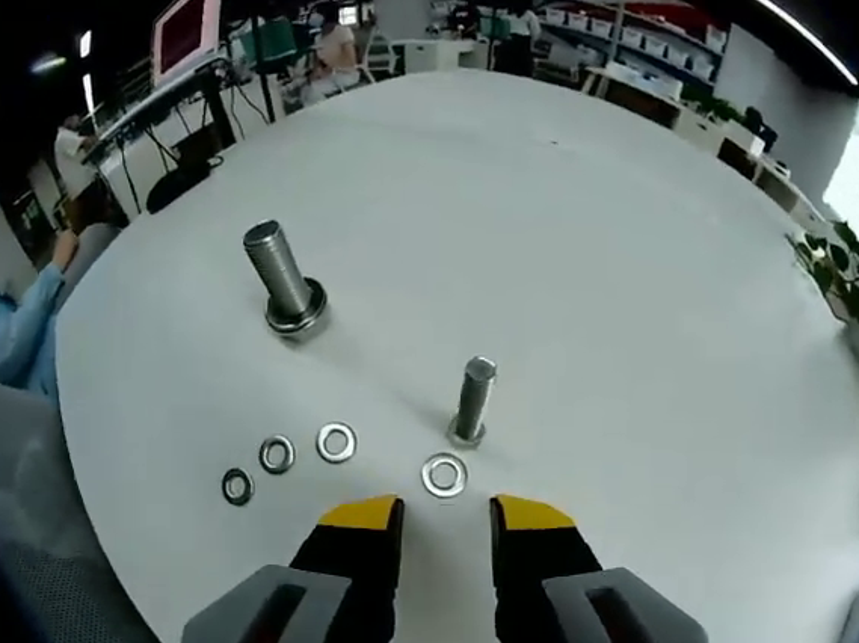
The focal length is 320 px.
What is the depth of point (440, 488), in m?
0.128
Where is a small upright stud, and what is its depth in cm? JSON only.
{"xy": [474, 400], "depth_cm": 10.0}
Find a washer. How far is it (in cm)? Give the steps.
Location: (444, 476)
Opposite edges: (421, 476), (467, 476)
Apparent size = 467 − 421 = 46 px
Actual size ≈ 1.9 cm
Distance = focal length × actual size ÷ apparent size = 320 × 1.9 ÷ 46 = 13.2 cm
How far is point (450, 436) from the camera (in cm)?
14.0
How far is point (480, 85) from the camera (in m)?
0.527
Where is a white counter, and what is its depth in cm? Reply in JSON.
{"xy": [609, 269], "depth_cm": 19.8}
